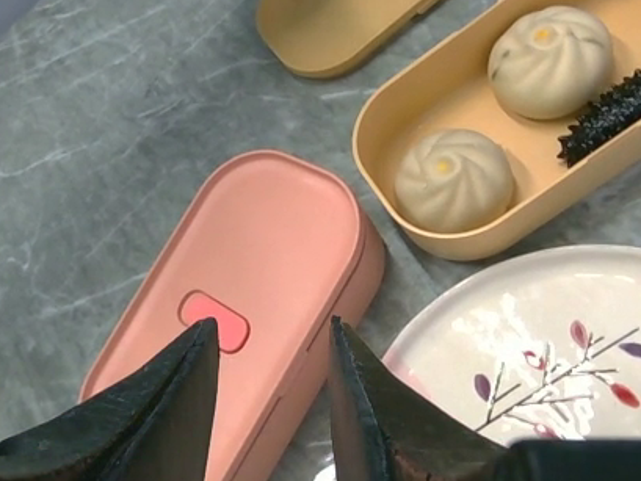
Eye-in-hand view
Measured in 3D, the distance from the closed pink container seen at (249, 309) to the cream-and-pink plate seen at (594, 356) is 6 inches.
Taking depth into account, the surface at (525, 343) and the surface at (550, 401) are 1 inch apart.
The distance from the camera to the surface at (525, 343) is 11 inches.
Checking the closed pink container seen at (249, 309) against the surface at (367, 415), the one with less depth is the surface at (367, 415).
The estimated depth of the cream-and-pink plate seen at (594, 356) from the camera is 11 inches.
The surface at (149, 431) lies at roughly 3 inches from the camera.
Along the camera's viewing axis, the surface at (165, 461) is 4 inches out.
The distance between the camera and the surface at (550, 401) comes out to 11 inches.
